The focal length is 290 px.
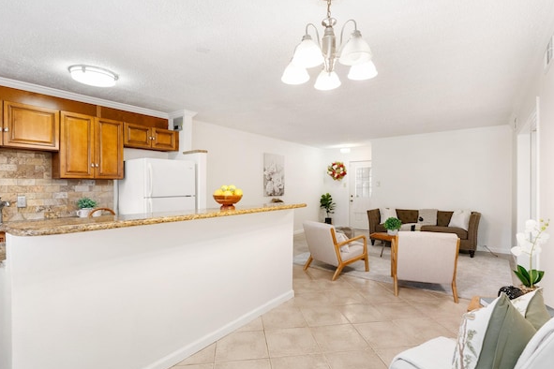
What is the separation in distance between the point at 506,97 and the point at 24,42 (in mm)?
5372

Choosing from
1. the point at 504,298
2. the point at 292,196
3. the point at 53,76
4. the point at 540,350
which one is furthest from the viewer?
the point at 292,196

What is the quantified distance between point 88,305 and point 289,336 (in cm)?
162

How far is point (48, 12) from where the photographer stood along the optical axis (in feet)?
6.47

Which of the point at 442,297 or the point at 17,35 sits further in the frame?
the point at 442,297

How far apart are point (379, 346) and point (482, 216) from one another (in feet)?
16.1

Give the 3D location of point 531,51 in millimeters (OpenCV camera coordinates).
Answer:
(2231, -1162, 2603)

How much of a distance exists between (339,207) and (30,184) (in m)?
7.41

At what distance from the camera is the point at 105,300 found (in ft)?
6.02

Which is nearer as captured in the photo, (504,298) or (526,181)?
(504,298)

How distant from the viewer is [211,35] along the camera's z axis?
7.52 feet

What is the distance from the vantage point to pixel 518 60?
2785 millimetres

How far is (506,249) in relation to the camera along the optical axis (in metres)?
5.73

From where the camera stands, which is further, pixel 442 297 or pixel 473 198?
pixel 473 198

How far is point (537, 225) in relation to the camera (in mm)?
1691

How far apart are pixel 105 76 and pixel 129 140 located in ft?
4.11

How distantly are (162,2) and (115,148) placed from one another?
8.21 feet

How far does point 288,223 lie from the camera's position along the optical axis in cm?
349

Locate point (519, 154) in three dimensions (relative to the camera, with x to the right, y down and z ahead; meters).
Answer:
(3.60, -0.44, 4.42)

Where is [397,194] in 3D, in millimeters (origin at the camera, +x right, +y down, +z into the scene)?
(2875, 232, 7048)

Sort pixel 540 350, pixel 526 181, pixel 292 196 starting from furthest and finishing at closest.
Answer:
pixel 292 196, pixel 526 181, pixel 540 350

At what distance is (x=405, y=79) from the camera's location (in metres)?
3.23

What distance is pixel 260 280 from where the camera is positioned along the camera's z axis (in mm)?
3044
